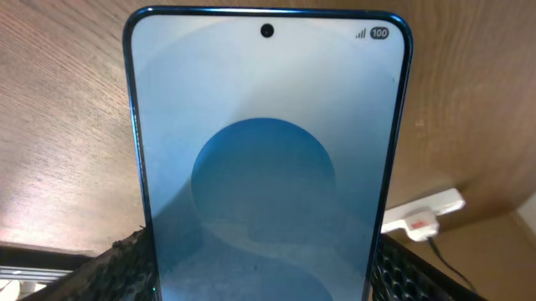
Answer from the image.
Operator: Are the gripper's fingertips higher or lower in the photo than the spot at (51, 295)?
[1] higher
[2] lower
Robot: [1] higher
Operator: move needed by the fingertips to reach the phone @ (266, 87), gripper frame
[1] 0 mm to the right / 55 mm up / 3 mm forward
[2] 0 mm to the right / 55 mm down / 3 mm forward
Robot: [1] 0 mm to the right / 55 mm up / 3 mm forward
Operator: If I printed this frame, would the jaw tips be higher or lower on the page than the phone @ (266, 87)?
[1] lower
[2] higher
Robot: [1] lower
